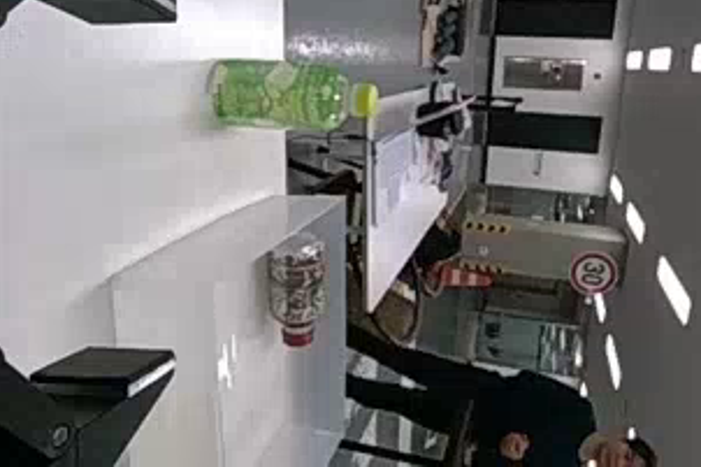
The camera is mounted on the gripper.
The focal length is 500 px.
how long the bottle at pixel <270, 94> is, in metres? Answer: 0.156 metres
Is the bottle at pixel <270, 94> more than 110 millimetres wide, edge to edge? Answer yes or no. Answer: No
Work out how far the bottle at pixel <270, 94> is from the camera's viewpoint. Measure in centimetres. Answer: 45.0 centimetres
